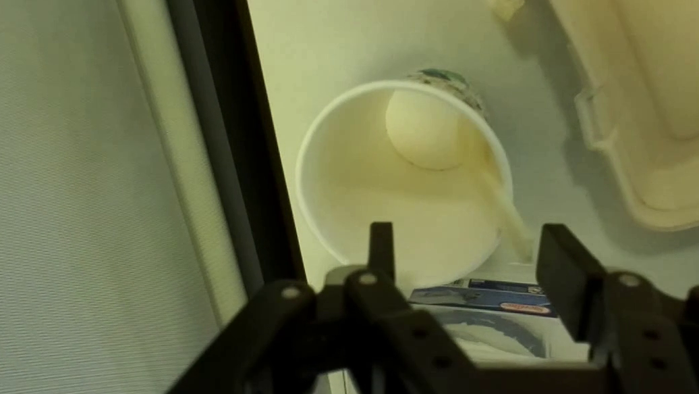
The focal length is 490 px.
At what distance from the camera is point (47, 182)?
279mm

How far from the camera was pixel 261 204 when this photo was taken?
39.9 centimetres

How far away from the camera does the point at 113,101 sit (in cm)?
32.0

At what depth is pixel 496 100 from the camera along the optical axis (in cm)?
28.5

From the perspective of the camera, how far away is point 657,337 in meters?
0.091

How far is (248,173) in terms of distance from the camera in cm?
38.9

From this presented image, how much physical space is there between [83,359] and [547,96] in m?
0.308

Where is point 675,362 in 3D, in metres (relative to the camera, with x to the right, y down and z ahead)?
(0.058, 0.029, 0.085)

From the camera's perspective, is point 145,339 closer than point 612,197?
No

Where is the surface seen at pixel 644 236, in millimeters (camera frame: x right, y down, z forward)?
(178, 24, 289)

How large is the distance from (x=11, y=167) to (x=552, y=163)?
0.963 ft

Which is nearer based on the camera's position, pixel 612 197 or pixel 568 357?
pixel 612 197

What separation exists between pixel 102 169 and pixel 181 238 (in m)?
0.083

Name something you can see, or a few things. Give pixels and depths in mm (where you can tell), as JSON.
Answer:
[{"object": "paper cup", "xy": [379, 207], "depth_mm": 252}, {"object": "takeaway pack", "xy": [696, 45], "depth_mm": 241}, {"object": "blue-printed strip", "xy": [490, 297], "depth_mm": 299}, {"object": "spoon", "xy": [506, 211]}]

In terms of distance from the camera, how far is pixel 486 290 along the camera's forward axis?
1.005ft

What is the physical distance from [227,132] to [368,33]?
135 millimetres

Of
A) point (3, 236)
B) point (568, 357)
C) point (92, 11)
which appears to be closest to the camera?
point (3, 236)

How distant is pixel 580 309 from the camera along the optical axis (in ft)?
0.429
